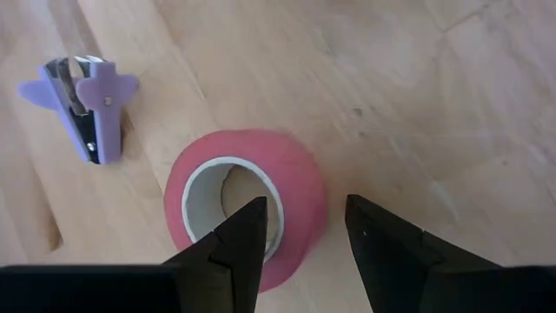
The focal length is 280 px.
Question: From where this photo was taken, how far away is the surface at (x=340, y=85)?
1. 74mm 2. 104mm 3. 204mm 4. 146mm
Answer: 2

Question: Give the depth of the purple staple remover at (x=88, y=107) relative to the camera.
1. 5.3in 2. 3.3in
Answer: 1

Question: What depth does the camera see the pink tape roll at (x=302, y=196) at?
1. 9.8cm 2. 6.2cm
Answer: 1

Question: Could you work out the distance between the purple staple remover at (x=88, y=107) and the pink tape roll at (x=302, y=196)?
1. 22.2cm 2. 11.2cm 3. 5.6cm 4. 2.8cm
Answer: 2

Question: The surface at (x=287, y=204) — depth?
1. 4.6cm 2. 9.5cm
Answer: 2

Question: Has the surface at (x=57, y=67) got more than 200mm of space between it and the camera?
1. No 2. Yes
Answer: 1

